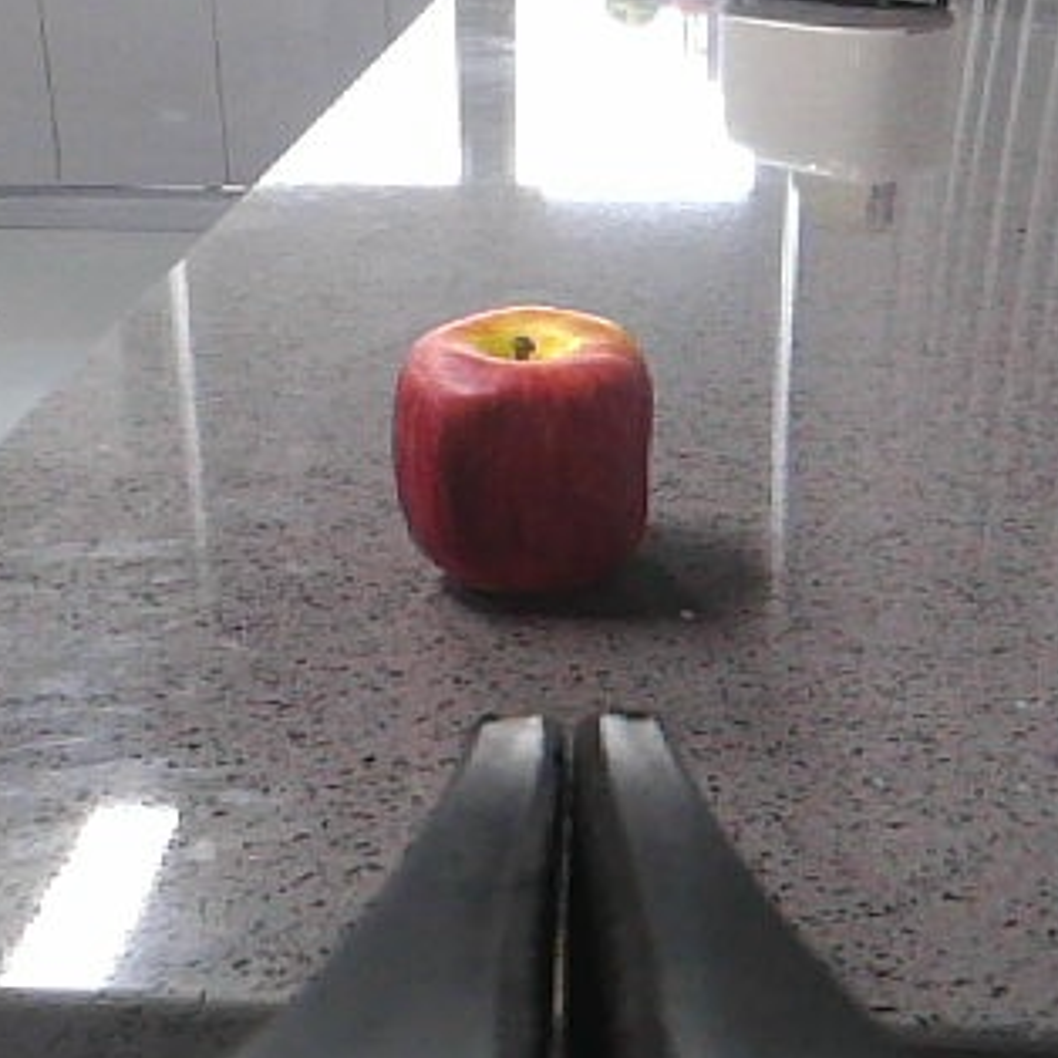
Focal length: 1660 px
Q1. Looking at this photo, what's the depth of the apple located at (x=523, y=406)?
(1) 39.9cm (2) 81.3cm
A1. 1

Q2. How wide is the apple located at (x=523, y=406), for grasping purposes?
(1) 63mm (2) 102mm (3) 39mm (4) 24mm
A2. 1

